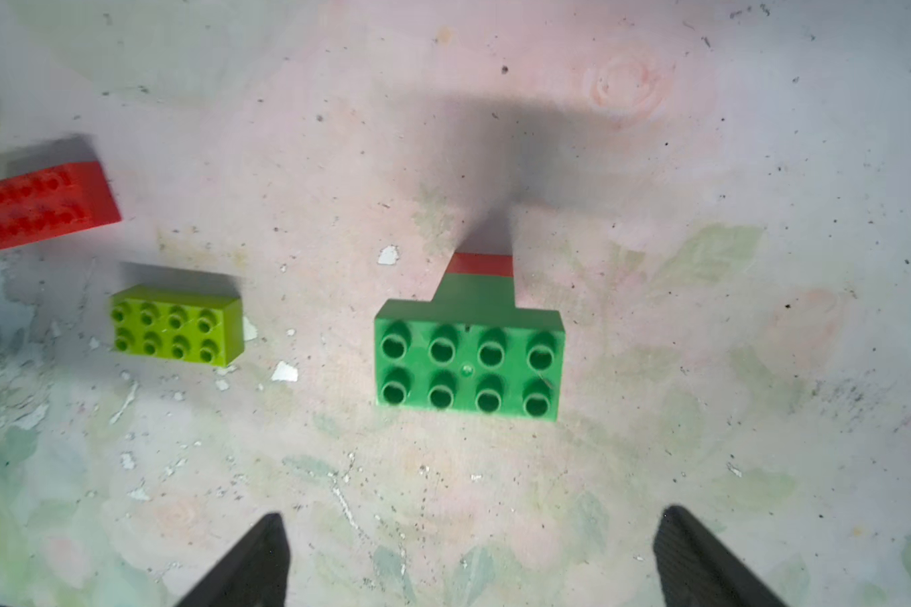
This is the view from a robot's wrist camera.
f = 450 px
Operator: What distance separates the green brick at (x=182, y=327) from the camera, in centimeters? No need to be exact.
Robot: 24 cm
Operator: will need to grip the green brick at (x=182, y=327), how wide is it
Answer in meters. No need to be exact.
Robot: 0.03 m
